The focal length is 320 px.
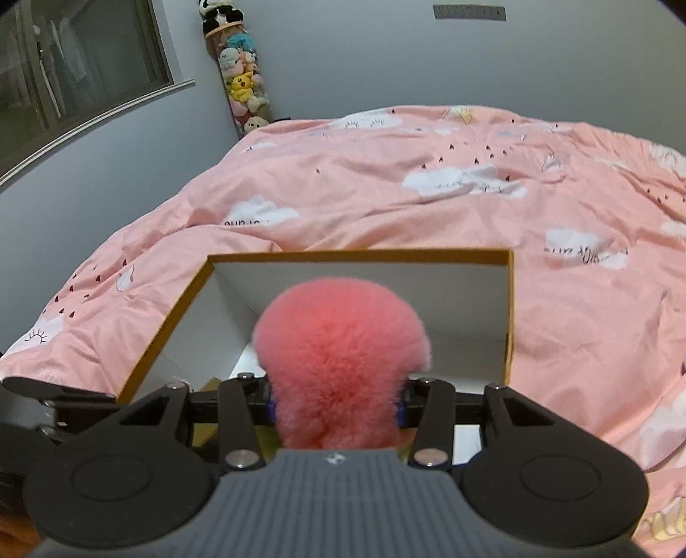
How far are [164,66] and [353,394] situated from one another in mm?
2263

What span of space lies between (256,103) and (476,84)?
4.701ft

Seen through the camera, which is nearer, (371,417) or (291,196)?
(371,417)

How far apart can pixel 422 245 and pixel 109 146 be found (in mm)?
1620

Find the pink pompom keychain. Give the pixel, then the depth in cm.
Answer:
[338,343], 9.6 cm

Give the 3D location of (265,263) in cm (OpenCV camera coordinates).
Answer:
(-6.8, -2.4, 30.1)

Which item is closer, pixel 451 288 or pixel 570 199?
pixel 451 288

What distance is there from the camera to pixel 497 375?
0.802 feet

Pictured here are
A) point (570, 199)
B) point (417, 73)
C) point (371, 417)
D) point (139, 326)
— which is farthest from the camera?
point (417, 73)

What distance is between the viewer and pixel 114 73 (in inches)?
46.17

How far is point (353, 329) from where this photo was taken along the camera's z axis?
0.321ft

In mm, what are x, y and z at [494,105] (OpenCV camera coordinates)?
(953, -1108, 1546)

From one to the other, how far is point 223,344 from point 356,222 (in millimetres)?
253

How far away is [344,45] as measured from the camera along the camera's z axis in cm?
157.5

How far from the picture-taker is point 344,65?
1.67 metres

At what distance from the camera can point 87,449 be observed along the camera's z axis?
47 millimetres

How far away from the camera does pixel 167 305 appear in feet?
1.20

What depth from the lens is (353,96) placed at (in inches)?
70.83
